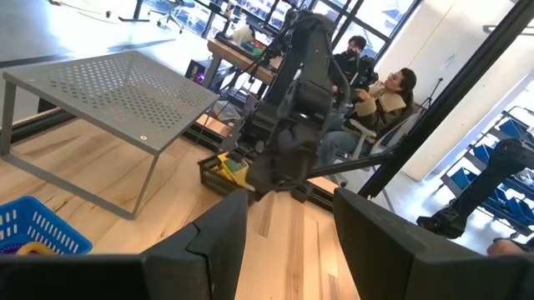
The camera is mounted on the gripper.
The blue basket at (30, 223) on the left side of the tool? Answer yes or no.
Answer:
yes
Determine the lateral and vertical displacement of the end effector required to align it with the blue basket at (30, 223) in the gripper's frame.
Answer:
13 in to the left, then 6 in down
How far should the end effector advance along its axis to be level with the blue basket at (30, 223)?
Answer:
8 in
